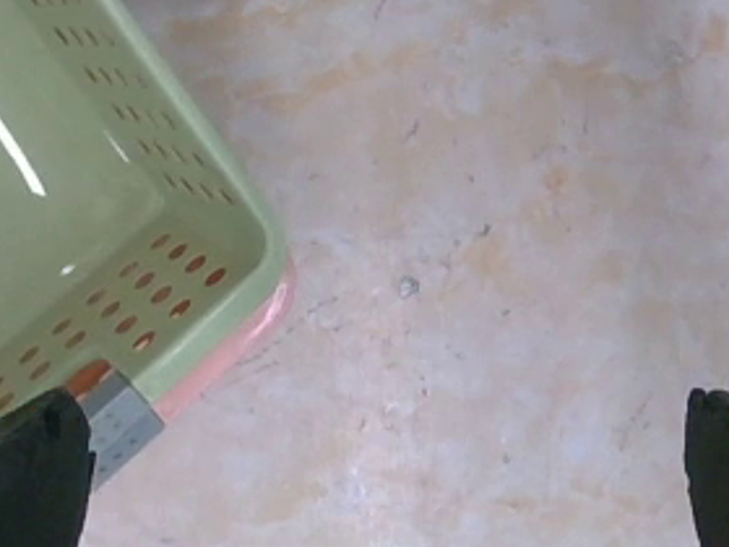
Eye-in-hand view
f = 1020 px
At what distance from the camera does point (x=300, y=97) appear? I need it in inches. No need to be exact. 16 in.
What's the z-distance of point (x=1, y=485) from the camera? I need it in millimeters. 116 mm.
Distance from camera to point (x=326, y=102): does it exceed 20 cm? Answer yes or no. Yes.
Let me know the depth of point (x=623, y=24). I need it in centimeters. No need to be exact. 46 cm.
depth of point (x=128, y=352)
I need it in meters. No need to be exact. 0.31 m.
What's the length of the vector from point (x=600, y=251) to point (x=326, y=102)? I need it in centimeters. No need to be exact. 14 cm.
